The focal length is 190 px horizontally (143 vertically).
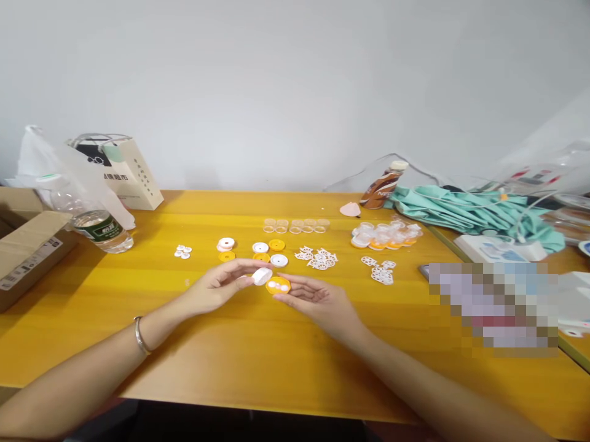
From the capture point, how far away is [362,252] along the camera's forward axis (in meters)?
0.465

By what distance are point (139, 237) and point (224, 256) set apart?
0.227 meters

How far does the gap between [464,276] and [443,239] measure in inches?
6.59

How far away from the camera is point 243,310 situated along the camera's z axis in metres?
0.304

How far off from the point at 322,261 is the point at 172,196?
0.509 meters

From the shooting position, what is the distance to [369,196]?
59.2cm

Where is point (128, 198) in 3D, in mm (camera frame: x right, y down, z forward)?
(-455, -86, 436)

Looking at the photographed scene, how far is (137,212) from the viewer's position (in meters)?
0.454

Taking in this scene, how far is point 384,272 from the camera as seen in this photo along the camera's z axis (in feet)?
1.390

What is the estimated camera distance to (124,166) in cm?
35.5

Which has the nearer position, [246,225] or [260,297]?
[260,297]

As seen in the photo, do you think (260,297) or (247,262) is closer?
(247,262)

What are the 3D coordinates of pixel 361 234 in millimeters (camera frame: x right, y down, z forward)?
(132, 37, 464)

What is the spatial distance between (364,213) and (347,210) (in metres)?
0.049

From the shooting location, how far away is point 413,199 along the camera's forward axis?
57.5 centimetres

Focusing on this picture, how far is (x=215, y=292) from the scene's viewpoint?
0.218 metres

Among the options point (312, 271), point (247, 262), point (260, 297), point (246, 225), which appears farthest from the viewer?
point (246, 225)

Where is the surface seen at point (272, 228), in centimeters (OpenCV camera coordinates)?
(-5.6, 2.4, 47.6)

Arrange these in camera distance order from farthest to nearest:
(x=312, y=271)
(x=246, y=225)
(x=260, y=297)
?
(x=246, y=225)
(x=312, y=271)
(x=260, y=297)

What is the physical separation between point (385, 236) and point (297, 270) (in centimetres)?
21.0

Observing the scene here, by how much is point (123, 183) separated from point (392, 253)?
0.658 meters

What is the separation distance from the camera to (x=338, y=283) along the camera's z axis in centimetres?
37.8
